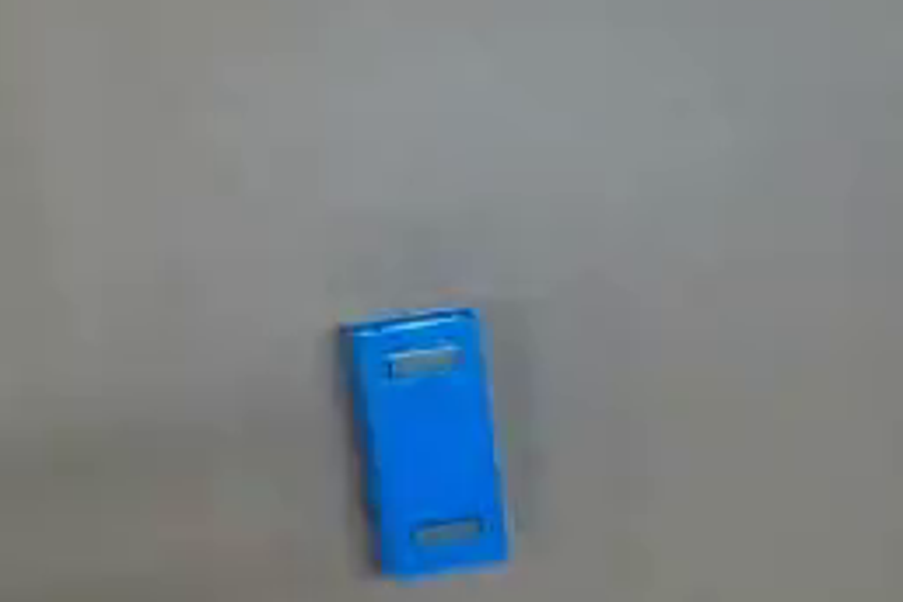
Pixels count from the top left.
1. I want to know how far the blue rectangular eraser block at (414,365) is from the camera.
55.7 centimeters
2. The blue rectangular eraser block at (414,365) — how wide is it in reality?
5.5 centimeters
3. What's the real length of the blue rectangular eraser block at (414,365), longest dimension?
10.8 centimeters
